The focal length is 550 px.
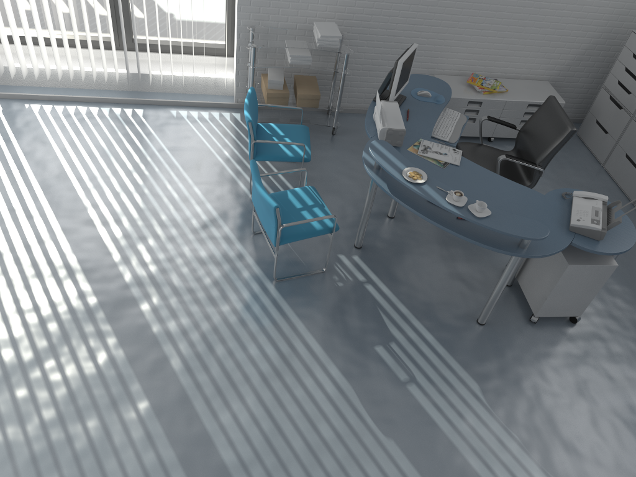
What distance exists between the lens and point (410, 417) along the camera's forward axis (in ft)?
10.7

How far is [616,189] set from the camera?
5.24 meters

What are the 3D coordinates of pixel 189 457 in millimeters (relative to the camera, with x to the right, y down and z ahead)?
(-681, 1158, 2912)

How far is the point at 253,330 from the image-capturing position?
11.6 feet

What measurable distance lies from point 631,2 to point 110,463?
5754 millimetres

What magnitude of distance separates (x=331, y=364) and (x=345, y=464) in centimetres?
63

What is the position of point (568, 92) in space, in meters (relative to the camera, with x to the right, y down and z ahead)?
(2.64, -1.54, 5.81)

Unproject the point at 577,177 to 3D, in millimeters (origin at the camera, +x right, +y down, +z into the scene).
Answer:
(2497, -582, 5291)

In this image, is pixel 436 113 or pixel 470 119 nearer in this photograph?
pixel 436 113

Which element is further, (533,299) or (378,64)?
(378,64)

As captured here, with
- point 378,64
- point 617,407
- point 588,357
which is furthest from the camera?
point 378,64

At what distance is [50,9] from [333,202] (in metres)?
3.23

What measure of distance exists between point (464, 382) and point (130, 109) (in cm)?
380

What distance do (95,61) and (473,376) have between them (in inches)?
175

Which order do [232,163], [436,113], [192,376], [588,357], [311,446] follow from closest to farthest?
[311,446] < [192,376] < [588,357] < [436,113] < [232,163]

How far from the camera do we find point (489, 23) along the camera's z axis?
16.9ft

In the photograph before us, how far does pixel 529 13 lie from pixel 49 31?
169 inches

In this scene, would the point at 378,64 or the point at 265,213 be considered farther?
the point at 378,64

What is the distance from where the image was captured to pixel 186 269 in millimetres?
3839

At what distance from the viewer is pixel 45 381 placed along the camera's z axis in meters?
3.11

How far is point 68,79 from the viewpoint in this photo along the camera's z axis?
520 centimetres

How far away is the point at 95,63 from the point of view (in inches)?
208

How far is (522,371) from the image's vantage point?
3585 millimetres
